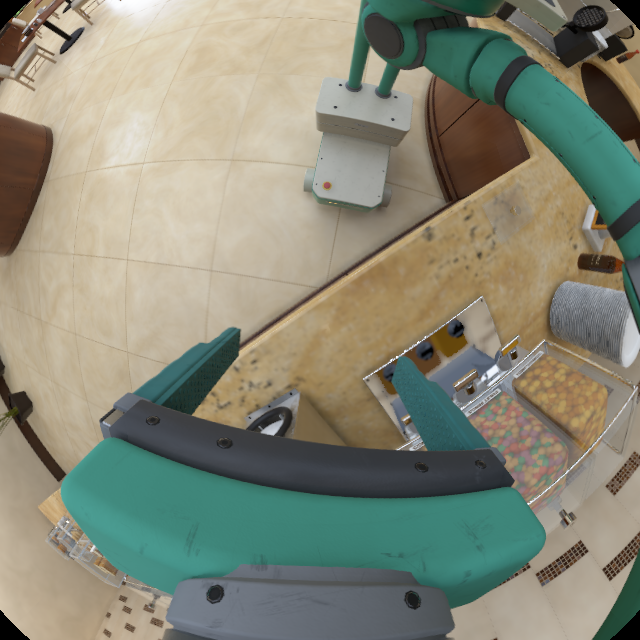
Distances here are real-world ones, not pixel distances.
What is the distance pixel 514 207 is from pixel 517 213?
1.9 centimetres

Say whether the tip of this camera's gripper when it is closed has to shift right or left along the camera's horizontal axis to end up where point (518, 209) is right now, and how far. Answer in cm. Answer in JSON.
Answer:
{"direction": "right", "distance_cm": 56.1}

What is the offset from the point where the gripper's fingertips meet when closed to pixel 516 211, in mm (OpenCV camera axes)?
(552, -334, 333)

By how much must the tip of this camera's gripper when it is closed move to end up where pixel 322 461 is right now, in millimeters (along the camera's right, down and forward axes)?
(2, 10, -141)

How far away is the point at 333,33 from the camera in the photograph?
1051 millimetres

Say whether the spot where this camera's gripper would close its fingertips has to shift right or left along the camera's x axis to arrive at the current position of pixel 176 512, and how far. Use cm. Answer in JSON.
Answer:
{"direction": "left", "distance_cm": 2.8}

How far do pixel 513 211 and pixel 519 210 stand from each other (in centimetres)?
2.1

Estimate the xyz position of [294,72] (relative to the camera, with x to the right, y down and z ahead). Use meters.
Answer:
(-0.168, -1.632, 1.159)

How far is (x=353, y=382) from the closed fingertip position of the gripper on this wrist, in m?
0.527

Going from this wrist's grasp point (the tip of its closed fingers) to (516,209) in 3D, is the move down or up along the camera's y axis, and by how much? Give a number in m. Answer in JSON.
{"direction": "up", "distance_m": 0.340}

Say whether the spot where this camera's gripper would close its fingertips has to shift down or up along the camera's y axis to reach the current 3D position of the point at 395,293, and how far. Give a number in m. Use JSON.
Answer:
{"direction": "up", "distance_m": 0.097}

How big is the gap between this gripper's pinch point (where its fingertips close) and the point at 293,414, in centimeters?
45.6

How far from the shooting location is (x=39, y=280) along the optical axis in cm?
147.2

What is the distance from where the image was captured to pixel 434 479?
0.200 feet

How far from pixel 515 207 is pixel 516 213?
0.017 metres

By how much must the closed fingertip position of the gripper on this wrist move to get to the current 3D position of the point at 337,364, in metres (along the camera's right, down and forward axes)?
(0.048, 0.090, 0.485)

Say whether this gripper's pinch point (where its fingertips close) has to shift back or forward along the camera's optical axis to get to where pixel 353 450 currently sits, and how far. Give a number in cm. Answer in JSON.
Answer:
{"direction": "back", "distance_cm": 13.4}

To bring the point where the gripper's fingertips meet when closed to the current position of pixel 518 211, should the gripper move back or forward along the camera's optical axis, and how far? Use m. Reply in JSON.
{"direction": "forward", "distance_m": 0.333}

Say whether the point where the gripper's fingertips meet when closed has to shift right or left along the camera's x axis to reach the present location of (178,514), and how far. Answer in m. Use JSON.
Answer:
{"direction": "left", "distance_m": 0.028}

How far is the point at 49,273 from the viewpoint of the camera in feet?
4.791
